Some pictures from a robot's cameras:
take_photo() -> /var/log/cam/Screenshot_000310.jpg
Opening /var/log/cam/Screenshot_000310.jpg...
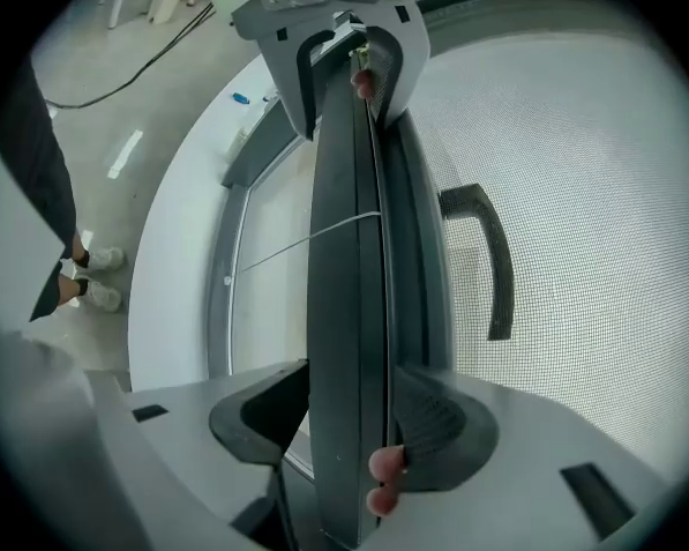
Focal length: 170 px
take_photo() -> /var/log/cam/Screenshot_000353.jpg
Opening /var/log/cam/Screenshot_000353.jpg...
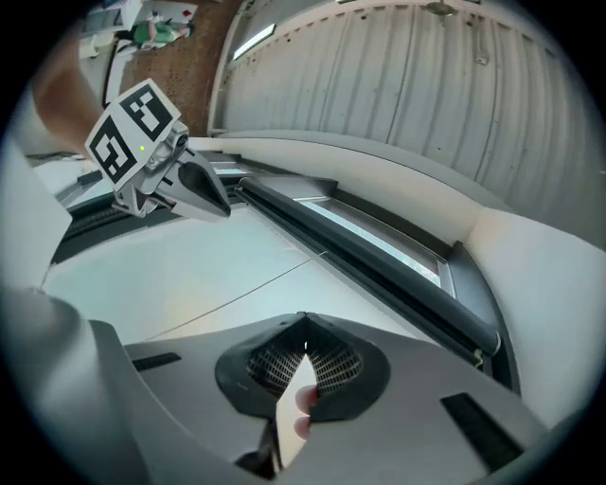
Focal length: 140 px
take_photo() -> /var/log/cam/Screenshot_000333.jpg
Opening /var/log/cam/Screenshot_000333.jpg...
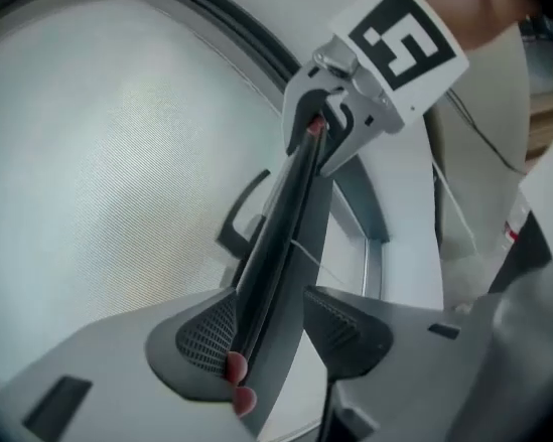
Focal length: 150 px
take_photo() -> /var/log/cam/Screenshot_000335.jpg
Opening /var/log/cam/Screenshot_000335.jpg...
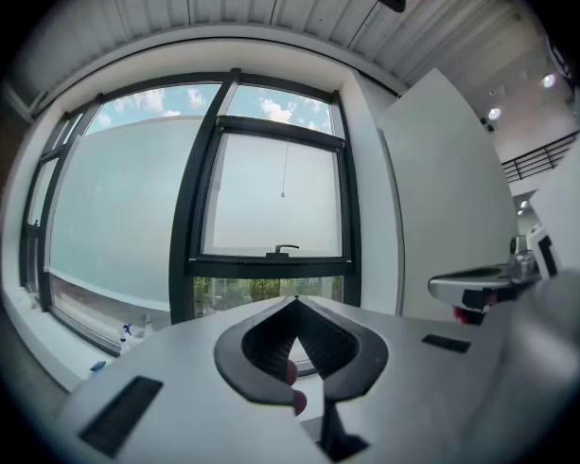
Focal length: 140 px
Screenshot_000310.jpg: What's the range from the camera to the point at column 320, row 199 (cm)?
The estimated depth of the point at column 320, row 199 from the camera is 17.1 cm.

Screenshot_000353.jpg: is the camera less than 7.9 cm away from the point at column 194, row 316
nope

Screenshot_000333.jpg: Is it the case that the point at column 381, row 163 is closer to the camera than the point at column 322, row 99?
nope

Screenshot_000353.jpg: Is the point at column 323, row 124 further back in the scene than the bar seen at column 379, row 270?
yep

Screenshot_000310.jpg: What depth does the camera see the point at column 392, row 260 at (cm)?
From where the picture was taken, the point at column 392, row 260 is about 11.7 cm away.

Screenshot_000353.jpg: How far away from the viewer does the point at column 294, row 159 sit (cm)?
The depth of the point at column 294, row 159 is 123.4 cm.

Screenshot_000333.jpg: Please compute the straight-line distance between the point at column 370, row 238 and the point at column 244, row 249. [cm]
The segment joining the point at column 370, row 238 and the point at column 244, row 249 has a length of 79.7 cm.

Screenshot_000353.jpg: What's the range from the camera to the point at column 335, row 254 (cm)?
The point at column 335, row 254 appears at a camera distance of 26.8 cm.

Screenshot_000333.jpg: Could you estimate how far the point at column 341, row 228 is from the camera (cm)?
Measured from the camera, the point at column 341, row 228 is 58.9 cm away.

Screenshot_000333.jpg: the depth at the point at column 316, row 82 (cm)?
The point at column 316, row 82 sits 11.6 cm from the camera.

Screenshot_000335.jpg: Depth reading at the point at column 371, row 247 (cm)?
Relative to the camera, the point at column 371, row 247 sits at a depth of 69.0 cm.

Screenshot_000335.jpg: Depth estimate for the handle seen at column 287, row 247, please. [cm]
The handle seen at column 287, row 247 has a depth from the camera of 75.8 cm.

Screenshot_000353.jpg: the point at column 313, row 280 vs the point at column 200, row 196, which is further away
Seen from the camera, of the point at column 313, row 280 and the point at column 200, row 196 the further one is the point at column 313, row 280.

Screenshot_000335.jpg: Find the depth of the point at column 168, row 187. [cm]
The point at column 168, row 187 sits 64.1 cm from the camera.

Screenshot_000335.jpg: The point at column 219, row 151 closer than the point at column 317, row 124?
yep

